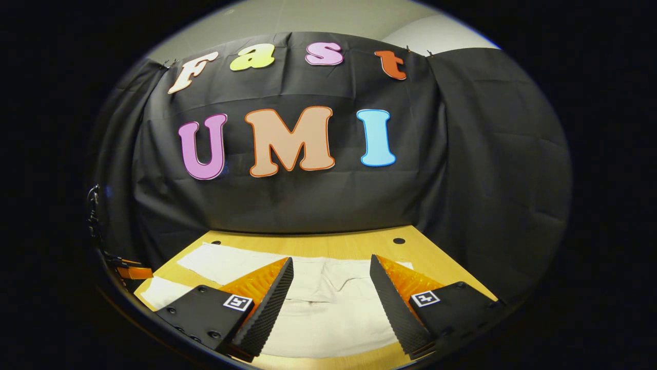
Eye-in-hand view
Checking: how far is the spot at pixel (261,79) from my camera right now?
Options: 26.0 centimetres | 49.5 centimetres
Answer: 49.5 centimetres
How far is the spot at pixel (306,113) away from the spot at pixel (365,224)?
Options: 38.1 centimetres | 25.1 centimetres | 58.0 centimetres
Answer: 58.0 centimetres
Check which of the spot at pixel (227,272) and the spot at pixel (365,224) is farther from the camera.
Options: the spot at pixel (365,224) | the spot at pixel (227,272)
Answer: the spot at pixel (365,224)
